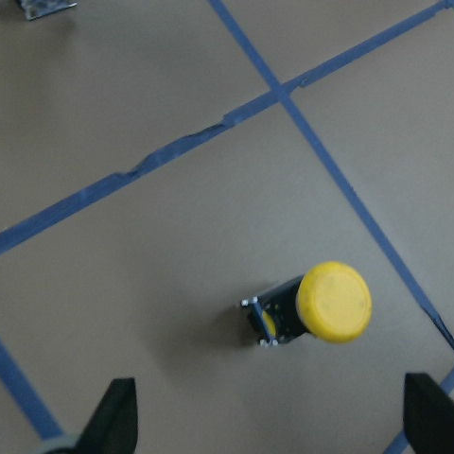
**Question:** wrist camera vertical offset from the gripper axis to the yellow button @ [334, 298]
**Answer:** up by 2.0 cm

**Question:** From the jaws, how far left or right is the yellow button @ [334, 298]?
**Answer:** right by 3.4 cm

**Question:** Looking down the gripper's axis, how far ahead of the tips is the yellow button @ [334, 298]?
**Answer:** roughly 4.5 cm

